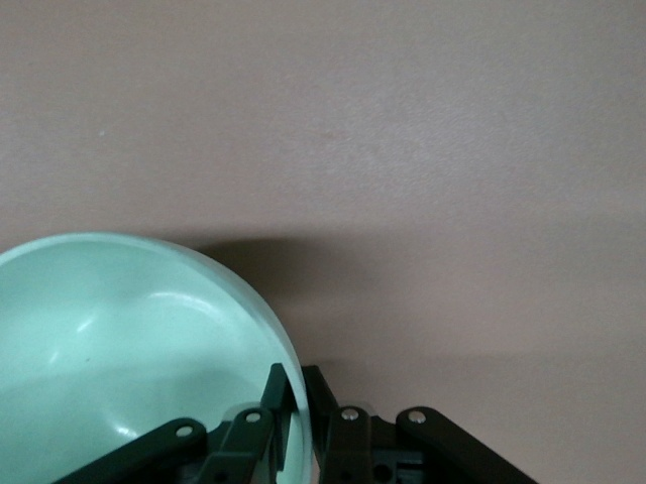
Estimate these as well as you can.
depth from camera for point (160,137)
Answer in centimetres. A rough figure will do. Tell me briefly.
The distance between the lens and point (160,137) is 17 cm.
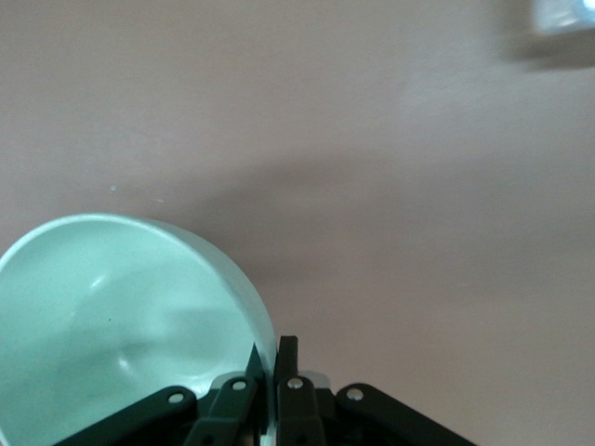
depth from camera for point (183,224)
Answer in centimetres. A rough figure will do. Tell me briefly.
The distance between the lens and point (183,224) is 40 cm.
